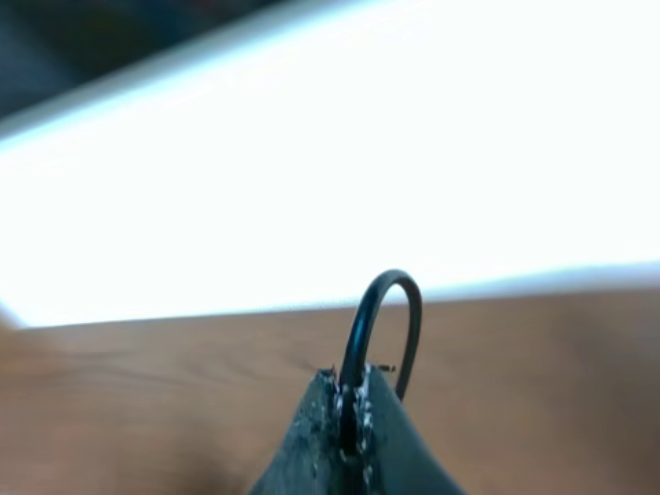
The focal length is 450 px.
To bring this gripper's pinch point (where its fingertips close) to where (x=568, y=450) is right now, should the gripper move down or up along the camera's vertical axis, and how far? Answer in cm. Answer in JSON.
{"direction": "down", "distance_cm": 14.7}

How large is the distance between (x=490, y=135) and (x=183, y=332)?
0.550 m

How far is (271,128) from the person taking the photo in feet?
1.666

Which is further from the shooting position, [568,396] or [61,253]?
[61,253]

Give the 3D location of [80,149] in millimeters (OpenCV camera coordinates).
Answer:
(-329, -130, 590)

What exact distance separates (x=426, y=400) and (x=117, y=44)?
0.571 m

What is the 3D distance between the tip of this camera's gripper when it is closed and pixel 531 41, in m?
0.411

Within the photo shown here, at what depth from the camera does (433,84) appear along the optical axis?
437mm

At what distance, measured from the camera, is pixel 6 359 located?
2.864ft

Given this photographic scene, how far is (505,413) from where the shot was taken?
0.439 meters

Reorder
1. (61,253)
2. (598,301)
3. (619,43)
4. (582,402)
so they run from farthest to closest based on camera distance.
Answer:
(61,253)
(598,301)
(582,402)
(619,43)

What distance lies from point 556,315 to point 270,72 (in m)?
0.413

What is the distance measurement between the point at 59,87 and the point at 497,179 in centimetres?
60.0

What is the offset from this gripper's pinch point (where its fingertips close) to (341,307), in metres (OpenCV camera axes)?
(0.016, 0.051, 0.543)

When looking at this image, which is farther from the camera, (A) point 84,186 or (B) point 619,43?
(A) point 84,186

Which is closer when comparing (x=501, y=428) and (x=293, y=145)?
(x=501, y=428)

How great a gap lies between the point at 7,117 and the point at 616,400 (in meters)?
0.854

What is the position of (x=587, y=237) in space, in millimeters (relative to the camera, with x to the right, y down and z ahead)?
(301, -12, 513)

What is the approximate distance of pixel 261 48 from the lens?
0.452m

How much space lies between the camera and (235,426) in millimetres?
547

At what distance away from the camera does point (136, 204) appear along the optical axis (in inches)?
24.89

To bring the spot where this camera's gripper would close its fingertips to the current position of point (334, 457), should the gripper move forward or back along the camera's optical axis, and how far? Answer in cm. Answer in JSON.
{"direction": "back", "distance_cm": 2.8}

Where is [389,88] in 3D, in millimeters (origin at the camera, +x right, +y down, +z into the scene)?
(61, -161, 449)

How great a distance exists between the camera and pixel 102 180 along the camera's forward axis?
2.030 feet

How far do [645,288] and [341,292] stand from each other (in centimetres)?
37.7

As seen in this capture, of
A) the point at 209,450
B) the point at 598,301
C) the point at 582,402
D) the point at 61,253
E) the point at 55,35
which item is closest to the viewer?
the point at 582,402

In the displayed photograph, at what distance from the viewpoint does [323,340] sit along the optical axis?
0.603m
